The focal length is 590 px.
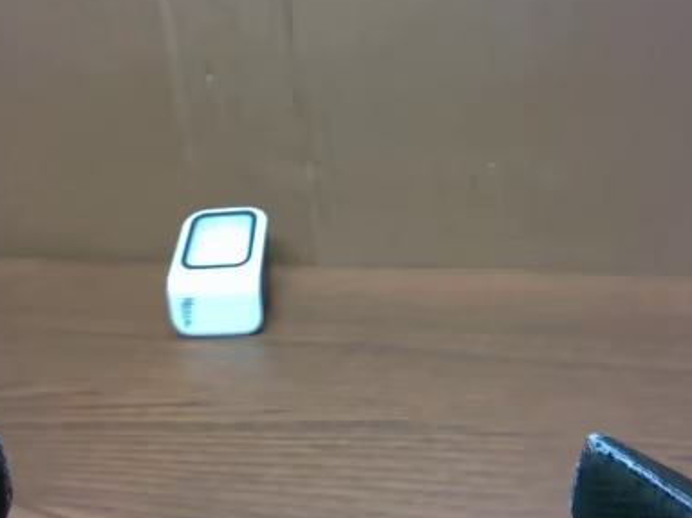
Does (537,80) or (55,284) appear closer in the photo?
(537,80)

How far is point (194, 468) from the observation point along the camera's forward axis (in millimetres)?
407

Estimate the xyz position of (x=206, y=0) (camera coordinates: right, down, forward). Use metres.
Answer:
(-0.145, -0.270, 0.594)

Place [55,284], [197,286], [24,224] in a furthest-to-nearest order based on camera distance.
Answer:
[24,224] → [55,284] → [197,286]

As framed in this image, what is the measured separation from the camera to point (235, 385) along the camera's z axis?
1.616 ft

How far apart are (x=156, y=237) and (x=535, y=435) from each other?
50.6 centimetres

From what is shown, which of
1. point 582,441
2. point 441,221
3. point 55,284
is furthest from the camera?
point 55,284

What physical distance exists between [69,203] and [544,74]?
58.1 cm

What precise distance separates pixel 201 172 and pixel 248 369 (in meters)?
0.27

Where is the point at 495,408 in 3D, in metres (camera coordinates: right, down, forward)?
(0.110, 0.111, 0.448)

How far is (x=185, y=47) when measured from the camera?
0.62m

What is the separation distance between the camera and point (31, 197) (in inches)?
29.33

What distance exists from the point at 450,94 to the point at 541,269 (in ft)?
0.69

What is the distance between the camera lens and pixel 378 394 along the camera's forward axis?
18.52 inches

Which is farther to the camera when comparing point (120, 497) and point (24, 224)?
point (24, 224)

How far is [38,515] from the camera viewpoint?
37.2cm

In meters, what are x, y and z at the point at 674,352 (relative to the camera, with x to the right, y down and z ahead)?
(0.263, 0.076, 0.500)

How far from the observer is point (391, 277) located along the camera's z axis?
652 mm

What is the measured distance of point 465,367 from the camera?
0.50m

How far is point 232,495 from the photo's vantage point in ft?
1.26

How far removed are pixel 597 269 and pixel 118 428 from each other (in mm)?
491

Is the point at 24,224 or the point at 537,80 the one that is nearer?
the point at 537,80
